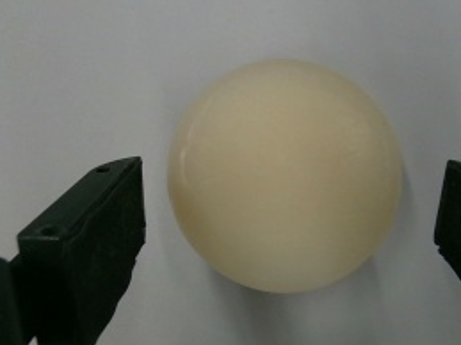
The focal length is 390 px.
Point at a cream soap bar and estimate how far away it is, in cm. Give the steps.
Location: (285, 176)
Edges: (168, 176), (401, 176)
Size in pixels = 401 − 168 = 233 px
Real size ≈ 6.3 cm
Distance from the camera = focal length × real size / size in pixels = 390 × 6.3 / 233 = 10.5 cm
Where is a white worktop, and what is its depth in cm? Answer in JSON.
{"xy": [56, 43], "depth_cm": 14.1}
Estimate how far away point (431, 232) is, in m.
0.135
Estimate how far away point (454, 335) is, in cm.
13.3
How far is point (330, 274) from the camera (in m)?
0.099
